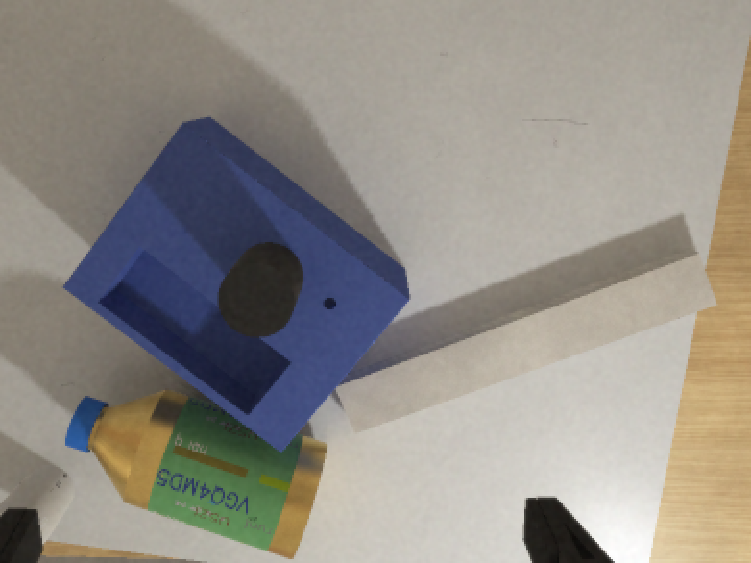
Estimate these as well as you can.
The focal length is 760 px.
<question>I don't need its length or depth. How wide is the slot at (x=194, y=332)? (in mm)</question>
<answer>39 mm</answer>
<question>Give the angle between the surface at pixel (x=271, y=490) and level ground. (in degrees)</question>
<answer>28 deg</answer>
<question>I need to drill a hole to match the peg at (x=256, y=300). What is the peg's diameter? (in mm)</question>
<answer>36 mm</answer>
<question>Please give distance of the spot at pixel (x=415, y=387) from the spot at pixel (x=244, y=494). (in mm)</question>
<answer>116 mm</answer>
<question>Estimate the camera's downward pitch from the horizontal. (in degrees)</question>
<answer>75 deg</answer>
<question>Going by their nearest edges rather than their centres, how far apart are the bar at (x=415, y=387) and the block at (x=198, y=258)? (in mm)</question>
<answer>10 mm</answer>
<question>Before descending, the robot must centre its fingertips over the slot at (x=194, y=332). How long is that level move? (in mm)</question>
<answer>84 mm</answer>
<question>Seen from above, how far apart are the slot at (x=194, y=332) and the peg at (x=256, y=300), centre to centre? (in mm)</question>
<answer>51 mm</answer>
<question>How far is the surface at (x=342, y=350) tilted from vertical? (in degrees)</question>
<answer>90 deg</answer>
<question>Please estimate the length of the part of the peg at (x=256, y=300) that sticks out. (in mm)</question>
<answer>44 mm</answer>
